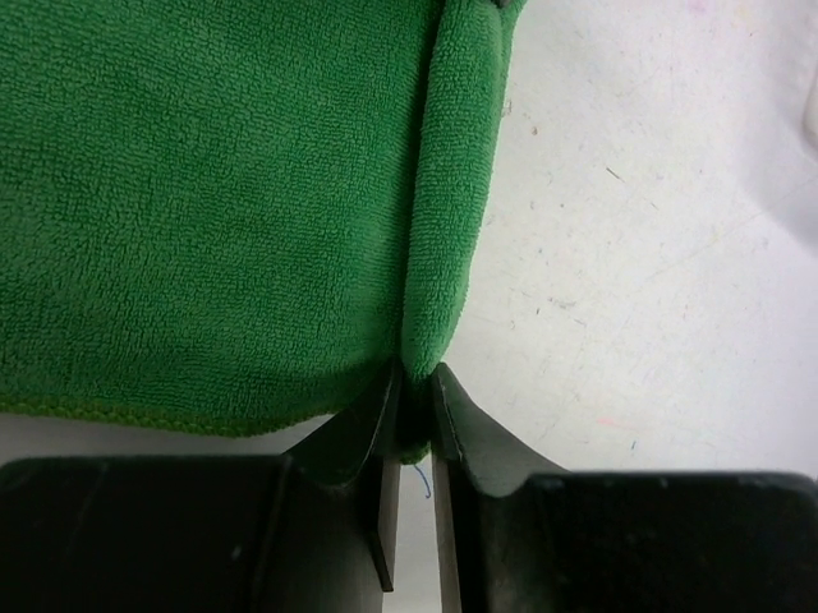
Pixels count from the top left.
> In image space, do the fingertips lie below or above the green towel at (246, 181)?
Below
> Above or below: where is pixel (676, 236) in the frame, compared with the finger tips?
Above
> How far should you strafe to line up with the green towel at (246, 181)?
42 mm left
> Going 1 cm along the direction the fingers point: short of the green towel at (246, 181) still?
Yes
